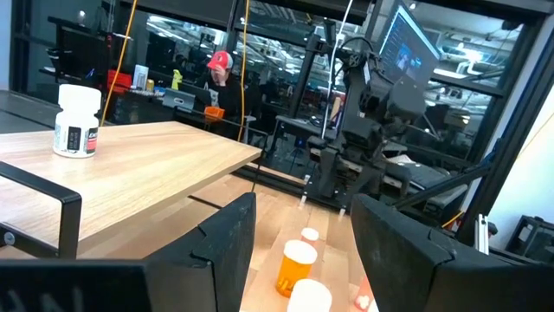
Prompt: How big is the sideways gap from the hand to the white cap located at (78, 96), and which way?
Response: 20.2 centimeters to the left

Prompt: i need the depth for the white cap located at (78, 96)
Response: 26.4 centimeters

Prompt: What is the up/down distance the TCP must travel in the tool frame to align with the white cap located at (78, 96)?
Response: 2.1 centimeters up

